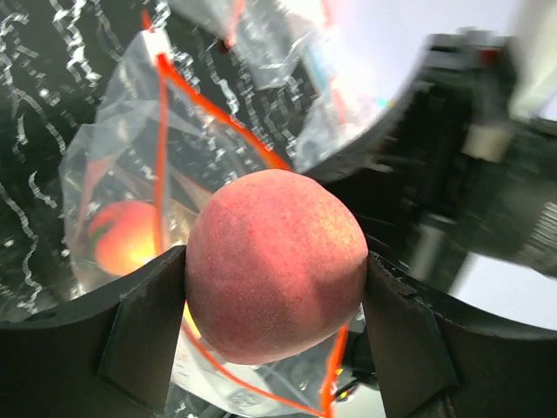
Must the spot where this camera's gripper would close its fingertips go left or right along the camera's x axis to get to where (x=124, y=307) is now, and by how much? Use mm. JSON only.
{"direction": "left", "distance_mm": 36}

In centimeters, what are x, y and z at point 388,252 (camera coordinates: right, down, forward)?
(4.8, 1.8, 15.1)

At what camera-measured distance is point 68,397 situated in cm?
6.5

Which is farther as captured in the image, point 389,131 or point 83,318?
point 389,131

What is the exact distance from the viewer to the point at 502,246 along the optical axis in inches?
4.82

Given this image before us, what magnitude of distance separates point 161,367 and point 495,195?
122 millimetres

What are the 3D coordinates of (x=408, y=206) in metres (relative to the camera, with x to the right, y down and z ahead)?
(0.049, -0.002, 0.129)

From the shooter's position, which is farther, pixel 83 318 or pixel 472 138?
pixel 472 138

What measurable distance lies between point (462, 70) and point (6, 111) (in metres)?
0.41

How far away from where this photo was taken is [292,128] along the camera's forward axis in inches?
23.54

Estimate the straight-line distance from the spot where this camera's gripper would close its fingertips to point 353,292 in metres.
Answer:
0.04

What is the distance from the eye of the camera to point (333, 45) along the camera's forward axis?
0.67 m

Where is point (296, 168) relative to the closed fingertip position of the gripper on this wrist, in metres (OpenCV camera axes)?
(0.031, -0.095, 0.443)

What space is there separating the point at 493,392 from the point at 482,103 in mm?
76

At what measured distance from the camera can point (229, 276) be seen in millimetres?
117

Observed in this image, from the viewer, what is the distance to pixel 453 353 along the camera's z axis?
6.9cm

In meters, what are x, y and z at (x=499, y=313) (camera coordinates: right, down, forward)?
(0.406, 0.186, 0.618)

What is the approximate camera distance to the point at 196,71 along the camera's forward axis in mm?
486

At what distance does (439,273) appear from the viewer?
0.13 m

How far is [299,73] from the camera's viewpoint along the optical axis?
2.062 ft

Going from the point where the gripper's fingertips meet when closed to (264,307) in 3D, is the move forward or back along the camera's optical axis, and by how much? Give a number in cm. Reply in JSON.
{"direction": "back", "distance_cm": 3.4}

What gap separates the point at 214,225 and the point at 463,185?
0.09 metres

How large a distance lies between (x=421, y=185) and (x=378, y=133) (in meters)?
0.03

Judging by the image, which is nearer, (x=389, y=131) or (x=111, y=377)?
(x=111, y=377)

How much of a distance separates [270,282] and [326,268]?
0.067 ft

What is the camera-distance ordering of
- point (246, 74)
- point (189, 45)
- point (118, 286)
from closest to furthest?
point (118, 286) → point (189, 45) → point (246, 74)

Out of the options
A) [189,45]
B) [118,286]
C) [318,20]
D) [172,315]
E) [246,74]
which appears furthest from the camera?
[318,20]
